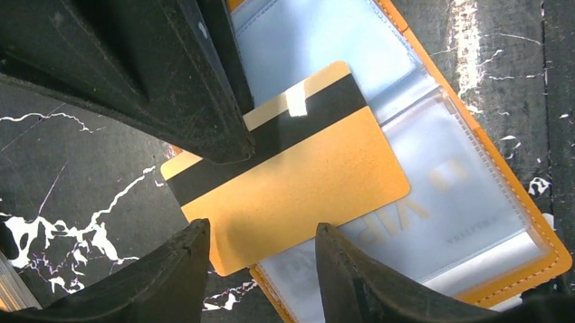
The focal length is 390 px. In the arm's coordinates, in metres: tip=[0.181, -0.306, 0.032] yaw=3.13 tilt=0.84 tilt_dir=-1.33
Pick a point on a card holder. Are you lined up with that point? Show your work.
Card holder: pixel (464, 235)
Spot straight below the gripper: (264, 228)
Gap right in the image ≈ 0.072 m
Gap up in the image ≈ 0.002 m
Image right, in the arm's axes = (cos(yaw), sin(yaw)) = (cos(3.13), sin(3.13)) = (-1.000, 0.012)
Image up, in the arm's axes = (-sin(yaw), cos(yaw)) = (-0.012, -1.000)
Move = gap right * image right + gap up * image up = 0.072 * (-1.000, 0.012) + 0.002 * (-0.012, -1.000) = (-0.072, -0.001) m
Goal = tip + move = (0.181, -0.306) + (-0.072, -0.001) = (0.109, -0.307) m
Distance to move = sqrt((-0.072)^2 + (-0.001)^2) = 0.072 m
Lined up (within 0.02 m)? 0.072 >= 0.02, so no
